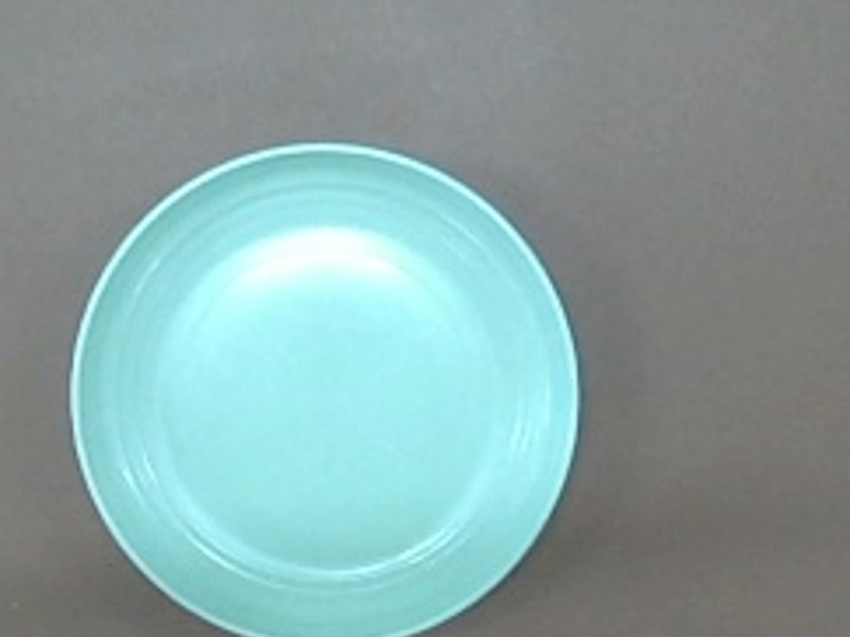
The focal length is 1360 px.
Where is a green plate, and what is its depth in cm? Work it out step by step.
Pixel: (327, 365)
Edges: (71, 397), (575, 397)
Span in pixels = 575 - 71 = 504 px
Actual span ≈ 19.7 cm
Distance from the camera = focal length × actual span / span in pixels = 1360 × 19.7 / 504 = 53.2 cm
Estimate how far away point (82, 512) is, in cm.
56.1
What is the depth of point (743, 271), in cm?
54.6
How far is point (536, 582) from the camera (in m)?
0.57
